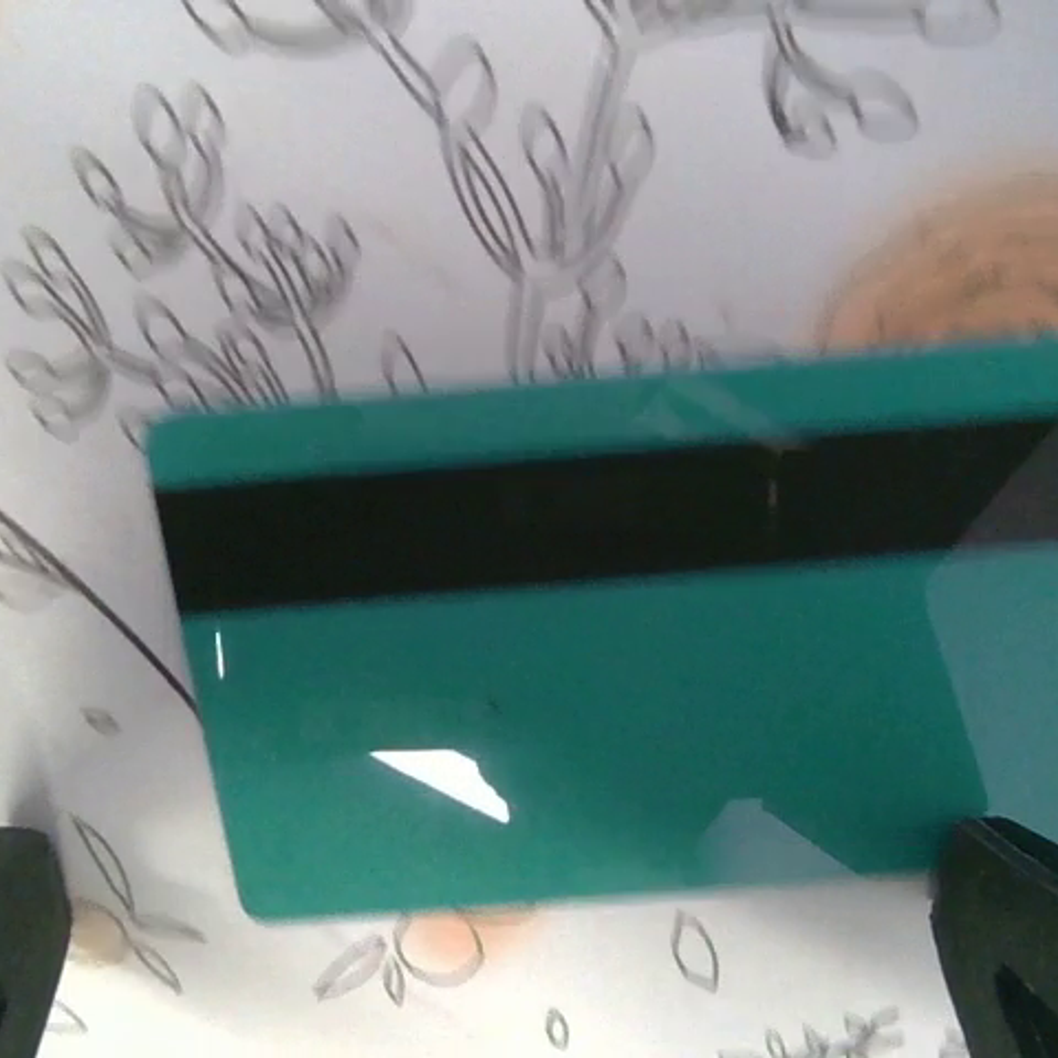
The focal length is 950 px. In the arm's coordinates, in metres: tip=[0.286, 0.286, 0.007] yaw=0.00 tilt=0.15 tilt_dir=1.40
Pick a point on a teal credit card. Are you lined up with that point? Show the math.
Teal credit card: pixel (638, 633)
Spot straight below the gripper: (508, 871)
Gap right in the picture ≈ 0.012 m
Gap up in the picture ≈ 0.026 m
Picture right, in the arm's axes = (cos(yaw), sin(yaw)) = (cos(0.00), sin(0.00)) = (1.000, 0.000)
Picture up, in the arm's axes = (-sin(yaw), cos(yaw)) = (0.000, 1.000)
Move = gap right × picture right + gap up × picture up = 0.012 × (1.000, 0.000) + 0.026 × (0.000, 1.000) = (0.012, 0.026) m
Target = tip + move = (0.286, 0.286) + (0.012, 0.026) = (0.298, 0.312) m
Distance to move = √(0.012² + 0.026²) = 0.029 m
Lined up (within 0.02 m)? 0.029 ≥ 0.02, so no
